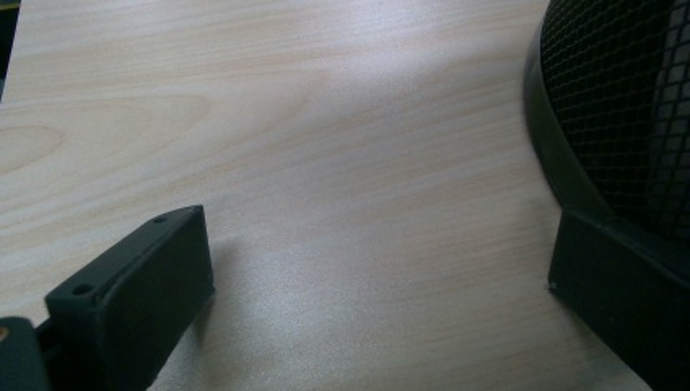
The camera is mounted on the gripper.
From where the picture was taken, point (519, 33) is about 14.2 cm away.
A straight line from point (679, 240) to point (77, 289) would be 11.1 cm long.
Of point (570, 232) and point (77, 289), the one with the larger depth is point (570, 232).
Relative to the camera, point (18, 215) sits at a depth of 10.3 cm.
The camera is separated from point (679, 240) by 7.1 cm.
Point (108, 181) sits 10.9 cm from the camera.
From the lens, point (539, 305) is about 9.4 cm away.
